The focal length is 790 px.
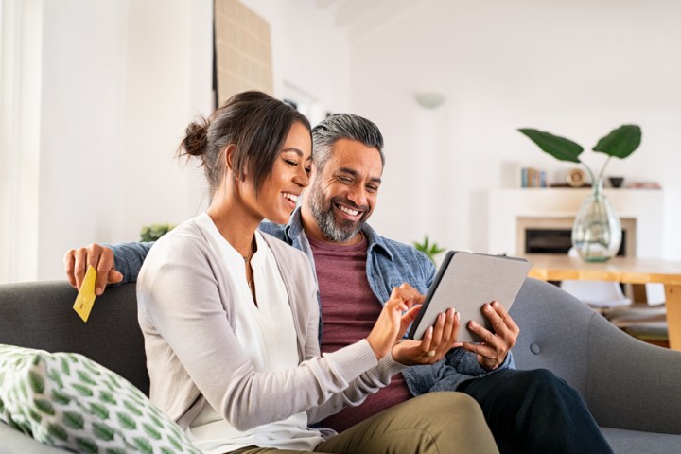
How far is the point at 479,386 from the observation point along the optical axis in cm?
179

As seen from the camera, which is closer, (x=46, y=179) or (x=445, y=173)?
(x=46, y=179)

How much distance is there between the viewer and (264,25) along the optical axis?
5298 millimetres

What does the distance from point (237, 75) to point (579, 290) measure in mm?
2570

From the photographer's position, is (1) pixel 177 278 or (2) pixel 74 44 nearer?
(1) pixel 177 278

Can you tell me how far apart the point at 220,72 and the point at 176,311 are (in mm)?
3328

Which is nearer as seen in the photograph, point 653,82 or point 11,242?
point 11,242

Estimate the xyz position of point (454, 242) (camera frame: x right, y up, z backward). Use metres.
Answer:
(1.11, -0.15, -7.73)

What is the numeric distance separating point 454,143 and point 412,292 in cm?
634

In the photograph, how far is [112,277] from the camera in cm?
159

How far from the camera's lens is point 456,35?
7782 mm

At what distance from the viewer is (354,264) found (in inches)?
80.8

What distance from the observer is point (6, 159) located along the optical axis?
10.0 ft

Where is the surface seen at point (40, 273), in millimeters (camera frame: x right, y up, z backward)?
(-1180, -184, -3111)

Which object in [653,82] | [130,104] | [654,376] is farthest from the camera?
[653,82]

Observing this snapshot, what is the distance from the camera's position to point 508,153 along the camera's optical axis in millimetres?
7601

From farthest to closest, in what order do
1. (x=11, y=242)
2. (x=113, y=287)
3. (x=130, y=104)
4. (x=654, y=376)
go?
(x=130, y=104) → (x=11, y=242) → (x=654, y=376) → (x=113, y=287)

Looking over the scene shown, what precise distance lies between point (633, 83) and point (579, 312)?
5.77 meters

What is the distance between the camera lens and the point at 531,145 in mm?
7527

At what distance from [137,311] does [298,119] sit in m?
0.51

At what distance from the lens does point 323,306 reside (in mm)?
1944

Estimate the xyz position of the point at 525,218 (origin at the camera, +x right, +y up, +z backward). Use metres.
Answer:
(1.75, 0.08, -7.50)

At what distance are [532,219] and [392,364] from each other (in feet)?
20.2
